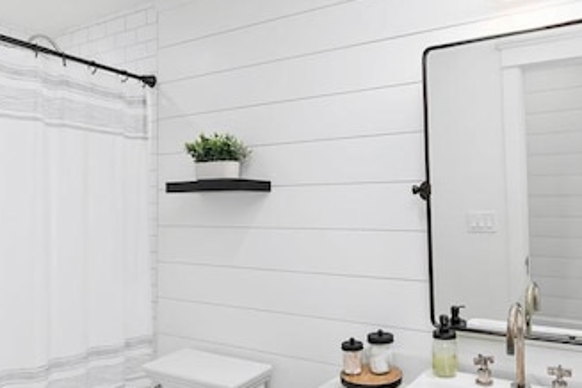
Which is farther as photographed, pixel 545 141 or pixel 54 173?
pixel 54 173

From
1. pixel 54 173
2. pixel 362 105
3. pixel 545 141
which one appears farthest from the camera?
pixel 54 173

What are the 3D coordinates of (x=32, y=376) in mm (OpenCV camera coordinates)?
(-946, 685, 1903)

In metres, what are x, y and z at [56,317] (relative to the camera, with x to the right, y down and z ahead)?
(-0.90, 0.49, 2.00)

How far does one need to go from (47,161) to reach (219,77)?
75 cm

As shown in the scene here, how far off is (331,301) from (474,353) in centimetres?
53

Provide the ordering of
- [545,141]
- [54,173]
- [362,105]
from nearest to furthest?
[545,141] < [362,105] < [54,173]

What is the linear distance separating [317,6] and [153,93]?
95 cm

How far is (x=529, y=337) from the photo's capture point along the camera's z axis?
4.37ft

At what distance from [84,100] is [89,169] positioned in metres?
0.29

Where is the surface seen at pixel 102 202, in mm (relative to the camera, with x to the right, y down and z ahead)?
(-791, 41, 2194)

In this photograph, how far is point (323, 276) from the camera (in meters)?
1.79

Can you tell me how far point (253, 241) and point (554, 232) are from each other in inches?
44.8

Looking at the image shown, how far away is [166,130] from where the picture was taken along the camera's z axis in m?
2.35

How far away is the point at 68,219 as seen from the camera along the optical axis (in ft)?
6.78

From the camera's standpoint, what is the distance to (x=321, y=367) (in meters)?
1.78

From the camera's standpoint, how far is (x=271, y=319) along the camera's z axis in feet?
6.32

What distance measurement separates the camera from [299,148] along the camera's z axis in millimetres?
1875

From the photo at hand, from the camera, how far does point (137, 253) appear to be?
2315 millimetres

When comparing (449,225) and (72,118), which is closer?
(449,225)

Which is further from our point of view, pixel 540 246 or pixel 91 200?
pixel 91 200

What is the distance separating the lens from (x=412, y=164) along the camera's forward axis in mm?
1597

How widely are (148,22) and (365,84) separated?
126 centimetres
